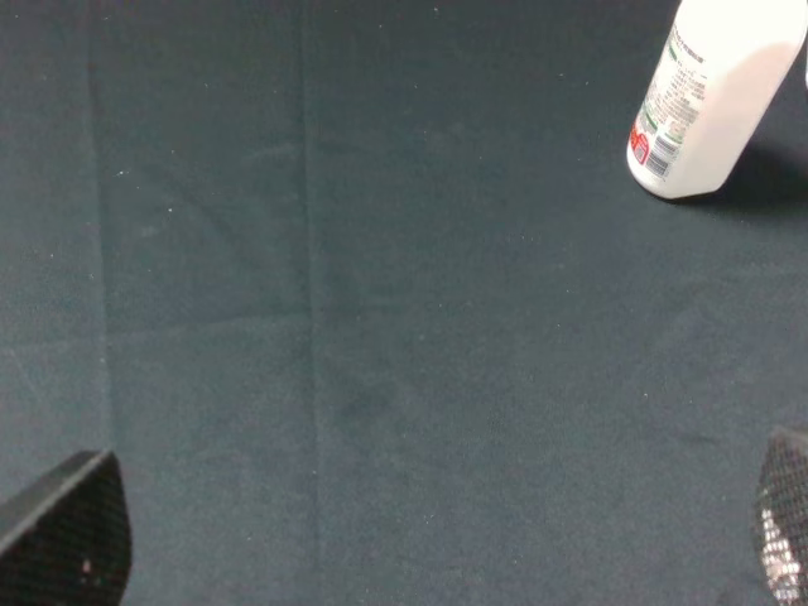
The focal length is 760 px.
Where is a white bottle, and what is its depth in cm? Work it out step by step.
Location: (730, 51)
Edge pixels: (656, 69), (764, 111)
Apparent size = √((764 − 656)² + (111 − 69)²) = 116 px
Real size ≈ 5.4 cm
Depth = focal length × real size ÷ apparent size = 760 × 5.4 ÷ 116 = 35.4 cm
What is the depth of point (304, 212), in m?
0.418
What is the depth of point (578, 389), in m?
0.369
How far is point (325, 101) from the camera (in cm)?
45.8
